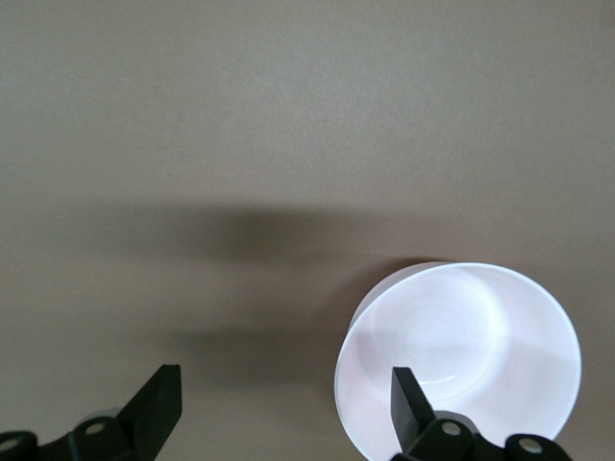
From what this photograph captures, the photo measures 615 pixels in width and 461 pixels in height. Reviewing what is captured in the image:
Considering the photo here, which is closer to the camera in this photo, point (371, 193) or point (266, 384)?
point (371, 193)

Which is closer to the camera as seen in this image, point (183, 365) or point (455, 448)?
point (455, 448)

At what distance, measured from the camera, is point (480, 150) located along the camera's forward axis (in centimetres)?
19.7

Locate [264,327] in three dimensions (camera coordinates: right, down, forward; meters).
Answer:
(-0.027, 0.054, 0.216)

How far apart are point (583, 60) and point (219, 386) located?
267mm

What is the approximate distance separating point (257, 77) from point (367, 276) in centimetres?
12.1

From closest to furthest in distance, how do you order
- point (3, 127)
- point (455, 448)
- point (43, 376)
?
point (455, 448) → point (3, 127) → point (43, 376)

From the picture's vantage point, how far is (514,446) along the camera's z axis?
0.096m

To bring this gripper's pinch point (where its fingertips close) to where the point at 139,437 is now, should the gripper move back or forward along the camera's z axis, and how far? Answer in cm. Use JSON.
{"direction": "back", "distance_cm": 4.9}

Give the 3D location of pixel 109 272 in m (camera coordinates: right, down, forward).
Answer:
(-0.114, 0.021, 0.209)

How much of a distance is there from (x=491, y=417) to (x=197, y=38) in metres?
0.252

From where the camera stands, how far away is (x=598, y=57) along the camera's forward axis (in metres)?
0.187

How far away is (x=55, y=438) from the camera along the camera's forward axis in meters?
0.229

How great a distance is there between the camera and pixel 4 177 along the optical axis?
0.198m

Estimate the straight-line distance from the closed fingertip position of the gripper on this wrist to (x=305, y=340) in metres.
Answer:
0.054

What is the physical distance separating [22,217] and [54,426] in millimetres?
131

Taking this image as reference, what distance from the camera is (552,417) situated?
181 millimetres

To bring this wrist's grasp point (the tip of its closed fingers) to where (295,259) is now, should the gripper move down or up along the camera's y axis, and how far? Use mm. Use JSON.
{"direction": "up", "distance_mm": 48}

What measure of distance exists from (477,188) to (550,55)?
0.074 meters

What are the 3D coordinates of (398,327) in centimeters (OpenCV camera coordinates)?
(5.0, 5.3, 21.2)

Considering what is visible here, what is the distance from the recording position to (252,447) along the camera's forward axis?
232 millimetres

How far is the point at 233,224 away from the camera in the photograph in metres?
0.204

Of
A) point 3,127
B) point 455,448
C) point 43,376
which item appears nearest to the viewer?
point 455,448

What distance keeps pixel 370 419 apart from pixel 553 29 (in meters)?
0.221

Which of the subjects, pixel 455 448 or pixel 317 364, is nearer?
pixel 455 448

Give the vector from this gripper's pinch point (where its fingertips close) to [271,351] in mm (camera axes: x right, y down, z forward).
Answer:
(-13, 7, 55)

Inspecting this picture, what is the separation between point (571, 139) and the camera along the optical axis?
196 mm
